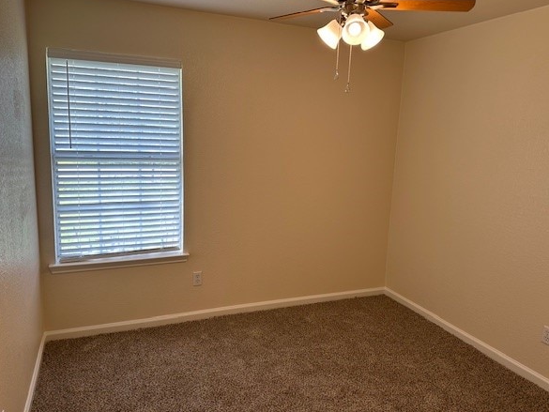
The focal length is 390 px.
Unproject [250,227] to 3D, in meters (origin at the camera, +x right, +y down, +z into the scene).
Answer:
(-0.21, 0.18, 3.33)

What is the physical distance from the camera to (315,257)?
3617mm

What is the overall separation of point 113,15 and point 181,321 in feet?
7.64

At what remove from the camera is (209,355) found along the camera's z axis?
2.76 meters

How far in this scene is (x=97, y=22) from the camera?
8.68ft

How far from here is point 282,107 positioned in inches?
127

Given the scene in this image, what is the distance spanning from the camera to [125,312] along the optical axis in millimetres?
3075

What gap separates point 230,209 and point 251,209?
0.19 meters

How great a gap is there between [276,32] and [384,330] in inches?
99.9

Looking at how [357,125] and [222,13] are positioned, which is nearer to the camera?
[222,13]

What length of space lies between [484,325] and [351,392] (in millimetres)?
1233

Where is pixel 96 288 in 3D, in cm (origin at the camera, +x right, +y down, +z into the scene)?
(-132, 61, 295)

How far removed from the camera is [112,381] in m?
2.44

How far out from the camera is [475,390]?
244 cm

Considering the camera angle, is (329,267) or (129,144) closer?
(129,144)

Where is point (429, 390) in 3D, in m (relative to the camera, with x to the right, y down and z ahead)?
(0.96, 1.14, 2.43)

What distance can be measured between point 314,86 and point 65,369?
2.75 m

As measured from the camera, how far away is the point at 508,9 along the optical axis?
2.52 meters

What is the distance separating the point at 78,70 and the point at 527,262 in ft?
10.6

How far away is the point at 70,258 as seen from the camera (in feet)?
9.35

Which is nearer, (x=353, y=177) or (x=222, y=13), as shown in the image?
(x=222, y=13)
